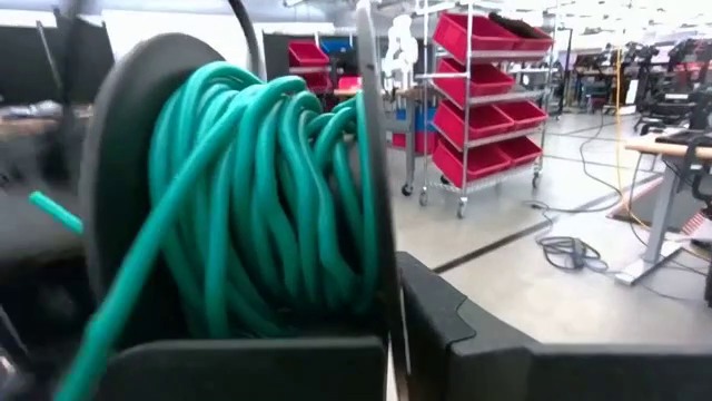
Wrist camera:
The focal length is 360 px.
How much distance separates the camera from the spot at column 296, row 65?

The camera sees the spot at column 296, row 65 at a depth of 4.32 meters.

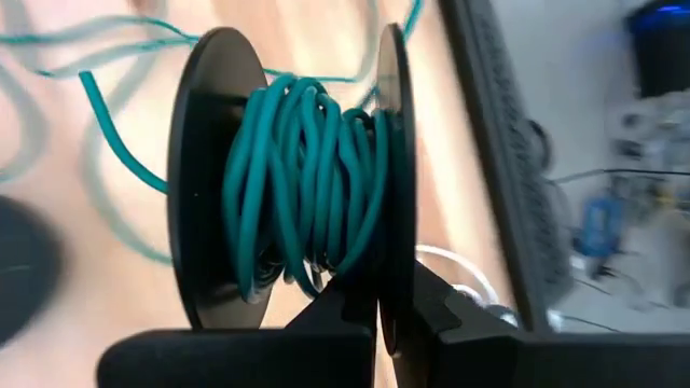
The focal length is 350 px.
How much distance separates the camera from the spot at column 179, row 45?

The camera sees the spot at column 179, row 45 at a depth of 0.21 meters.

